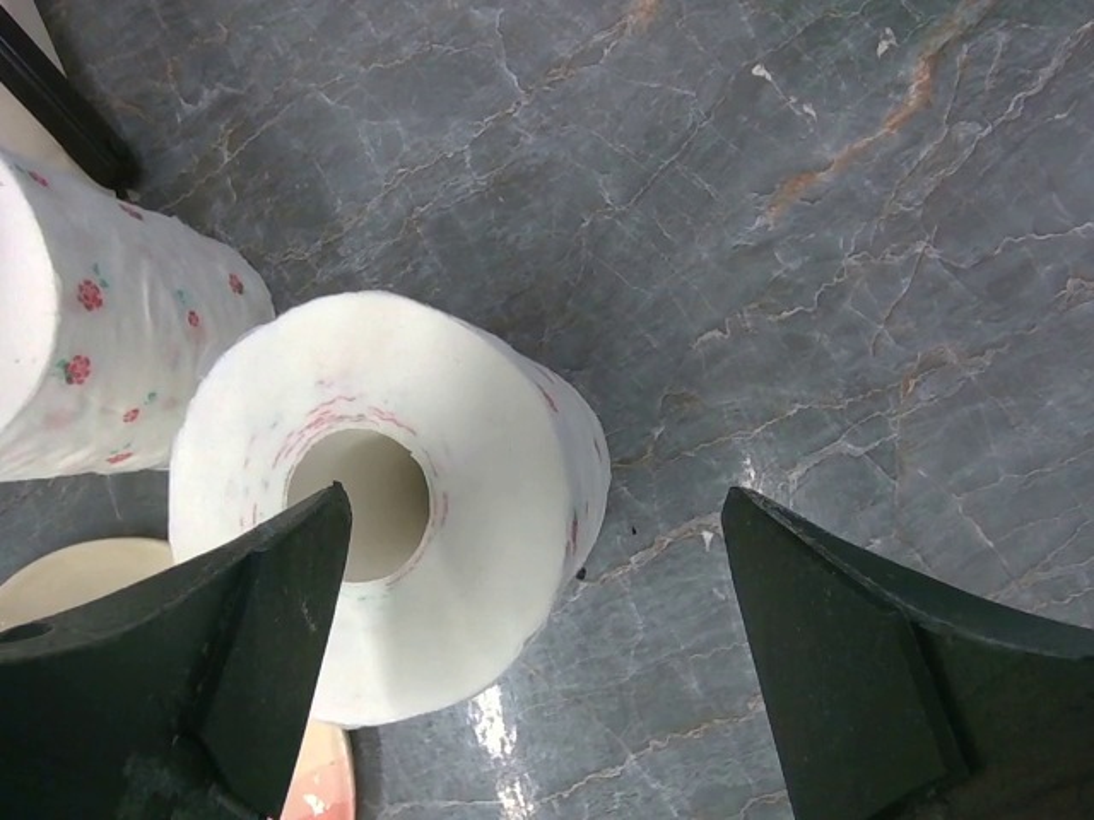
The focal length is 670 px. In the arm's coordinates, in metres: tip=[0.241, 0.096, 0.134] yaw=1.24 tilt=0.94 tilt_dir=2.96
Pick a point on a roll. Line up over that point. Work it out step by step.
Roll: pixel (469, 456)
Spot straight below the gripper: (542, 501)
Offset right in the picture ~ -0.017 m
Offset up in the picture ~ 0.011 m
Picture right, in the arm's axes = (cos(yaw), sin(yaw)) = (cos(1.24), sin(1.24)) = (0.325, 0.946)
Picture up, in the arm's axes = (-sin(yaw), cos(yaw)) = (-0.946, 0.325)
Move = offset right * picture right + offset up * picture up = -0.017 * (0.325, 0.946) + 0.011 * (-0.946, 0.325) = (-0.016, -0.013) m
Target = tip + move = (0.241, 0.096) + (-0.016, -0.013) = (0.225, 0.083) m
Distance to move = sqrt((-0.016)**2 + (-0.013)**2) = 0.021 m
Lined up to begin with (within 0.02 m)? 0.021 >= 0.02, so no
